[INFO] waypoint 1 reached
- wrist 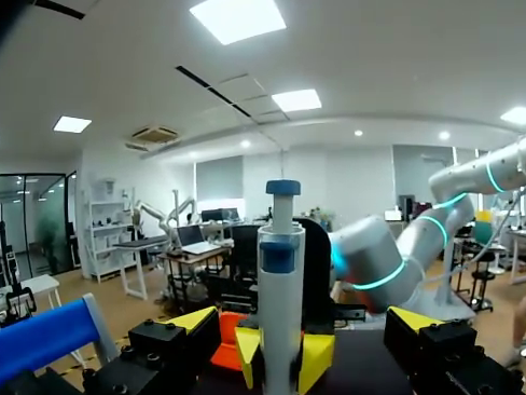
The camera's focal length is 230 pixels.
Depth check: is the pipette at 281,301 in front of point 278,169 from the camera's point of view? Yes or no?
Yes
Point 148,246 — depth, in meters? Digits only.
2.82
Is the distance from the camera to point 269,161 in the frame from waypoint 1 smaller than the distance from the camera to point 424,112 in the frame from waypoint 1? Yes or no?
No
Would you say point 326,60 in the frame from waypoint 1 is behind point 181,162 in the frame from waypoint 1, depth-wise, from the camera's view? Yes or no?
No
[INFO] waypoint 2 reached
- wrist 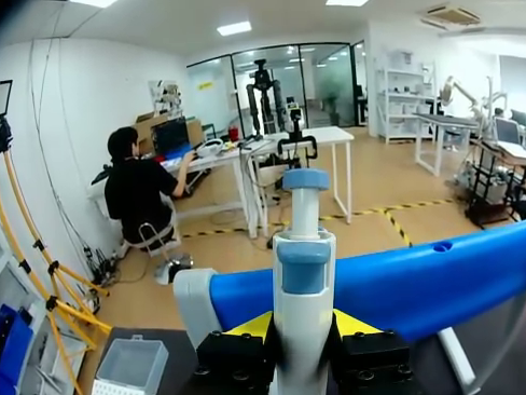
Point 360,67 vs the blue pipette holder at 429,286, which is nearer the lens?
blue pipette holder at 429,286
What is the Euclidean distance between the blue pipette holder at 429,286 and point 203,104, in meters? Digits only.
5.81
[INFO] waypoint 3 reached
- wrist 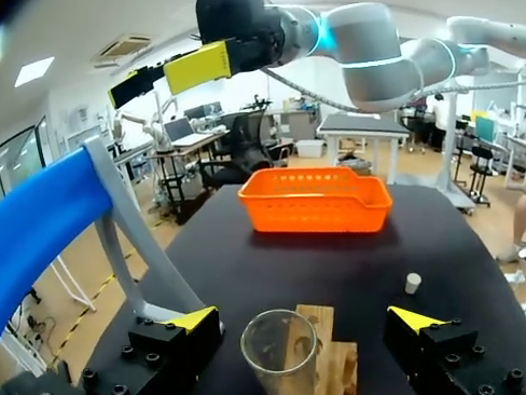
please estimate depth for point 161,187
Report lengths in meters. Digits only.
2.81
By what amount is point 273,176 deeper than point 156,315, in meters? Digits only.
0.26
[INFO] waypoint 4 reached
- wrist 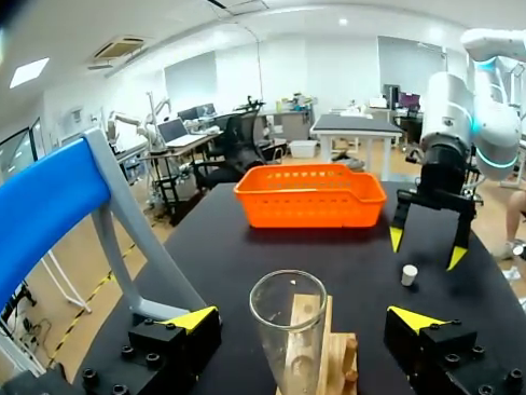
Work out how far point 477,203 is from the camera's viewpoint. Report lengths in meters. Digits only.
1.72
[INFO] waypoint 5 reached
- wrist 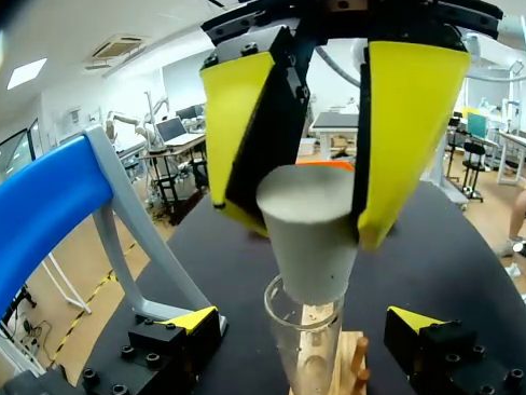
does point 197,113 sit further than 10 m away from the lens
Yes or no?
No
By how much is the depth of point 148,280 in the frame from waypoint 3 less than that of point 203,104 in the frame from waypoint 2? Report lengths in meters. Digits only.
4.79
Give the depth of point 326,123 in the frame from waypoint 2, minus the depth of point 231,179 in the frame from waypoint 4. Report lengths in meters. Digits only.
3.61
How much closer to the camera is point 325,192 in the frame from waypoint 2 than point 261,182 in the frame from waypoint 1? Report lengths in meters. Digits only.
3.46
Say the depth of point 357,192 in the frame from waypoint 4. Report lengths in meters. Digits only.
0.51
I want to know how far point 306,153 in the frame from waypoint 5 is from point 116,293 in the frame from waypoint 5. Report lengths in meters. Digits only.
3.22
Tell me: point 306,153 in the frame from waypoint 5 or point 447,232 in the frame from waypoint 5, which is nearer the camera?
point 447,232 in the frame from waypoint 5
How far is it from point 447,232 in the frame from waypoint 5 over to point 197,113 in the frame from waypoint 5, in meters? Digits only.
5.93
